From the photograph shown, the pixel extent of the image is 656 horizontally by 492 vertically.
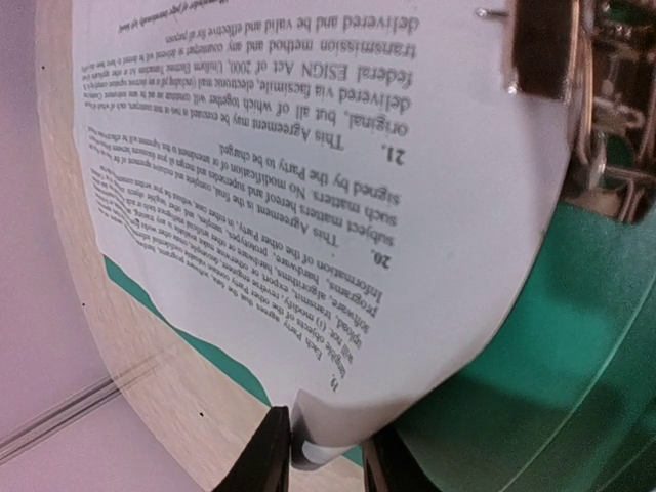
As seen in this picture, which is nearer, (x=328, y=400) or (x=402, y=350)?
(x=402, y=350)

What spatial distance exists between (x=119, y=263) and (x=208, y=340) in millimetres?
91

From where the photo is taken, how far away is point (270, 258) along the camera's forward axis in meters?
0.093

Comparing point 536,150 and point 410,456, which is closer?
point 536,150

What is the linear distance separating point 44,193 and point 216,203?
1.266ft

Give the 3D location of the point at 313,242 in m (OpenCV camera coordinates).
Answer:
(-0.003, 0.000, 0.081)

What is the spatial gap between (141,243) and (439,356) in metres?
0.138

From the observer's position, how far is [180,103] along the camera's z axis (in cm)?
9.3

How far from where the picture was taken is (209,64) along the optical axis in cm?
8.0

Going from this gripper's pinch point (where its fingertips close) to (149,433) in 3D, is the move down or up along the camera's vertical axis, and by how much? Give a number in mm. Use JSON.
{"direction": "down", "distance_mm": 278}

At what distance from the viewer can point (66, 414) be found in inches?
17.89

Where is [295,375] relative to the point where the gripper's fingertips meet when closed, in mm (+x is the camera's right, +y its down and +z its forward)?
(-10, -11, 11)

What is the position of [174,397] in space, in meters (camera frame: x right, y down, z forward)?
(-0.113, 0.116, 0.227)

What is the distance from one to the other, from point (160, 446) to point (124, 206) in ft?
1.702

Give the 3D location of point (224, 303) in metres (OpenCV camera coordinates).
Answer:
(-0.035, 0.022, 0.118)

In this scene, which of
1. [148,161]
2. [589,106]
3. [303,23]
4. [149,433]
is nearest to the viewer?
[589,106]

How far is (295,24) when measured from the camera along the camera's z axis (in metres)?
0.060

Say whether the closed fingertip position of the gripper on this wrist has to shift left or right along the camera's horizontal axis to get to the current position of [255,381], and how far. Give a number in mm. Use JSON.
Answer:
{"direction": "left", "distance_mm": 27}

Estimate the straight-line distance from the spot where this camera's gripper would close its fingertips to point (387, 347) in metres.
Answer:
0.036

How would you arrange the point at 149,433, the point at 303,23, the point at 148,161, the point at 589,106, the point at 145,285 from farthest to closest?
the point at 149,433 → the point at 145,285 → the point at 148,161 → the point at 303,23 → the point at 589,106

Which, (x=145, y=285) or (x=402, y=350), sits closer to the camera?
(x=402, y=350)

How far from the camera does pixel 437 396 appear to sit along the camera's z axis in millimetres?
74

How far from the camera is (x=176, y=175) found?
11.0 cm

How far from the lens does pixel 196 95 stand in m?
0.088

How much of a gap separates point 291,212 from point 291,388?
0.205 feet

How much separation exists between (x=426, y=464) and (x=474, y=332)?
0.174ft

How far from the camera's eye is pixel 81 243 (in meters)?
0.259
